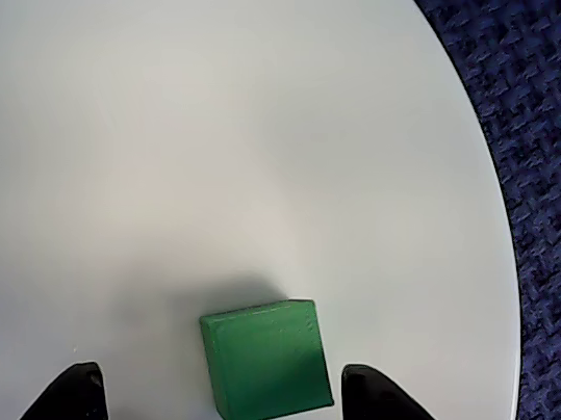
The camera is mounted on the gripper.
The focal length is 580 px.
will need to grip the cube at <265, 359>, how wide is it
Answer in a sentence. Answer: To fit around the cube at <265, 359>, the fingers should spread 2.4 centimetres.
